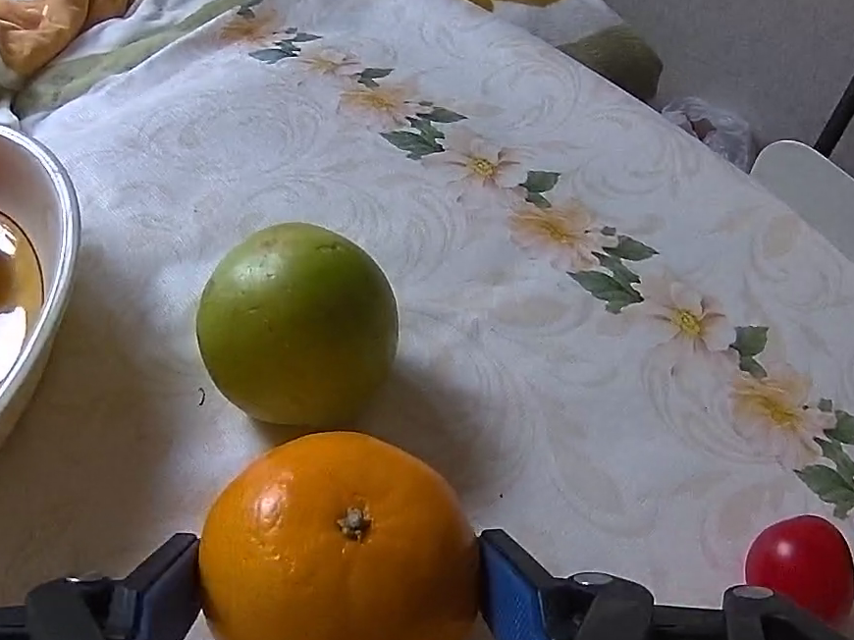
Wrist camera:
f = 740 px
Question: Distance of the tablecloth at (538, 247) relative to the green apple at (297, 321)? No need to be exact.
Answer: 11 centimeters.

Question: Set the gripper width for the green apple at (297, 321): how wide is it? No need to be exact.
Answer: 5 centimeters.

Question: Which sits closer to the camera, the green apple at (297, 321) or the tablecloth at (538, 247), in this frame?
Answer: The green apple.

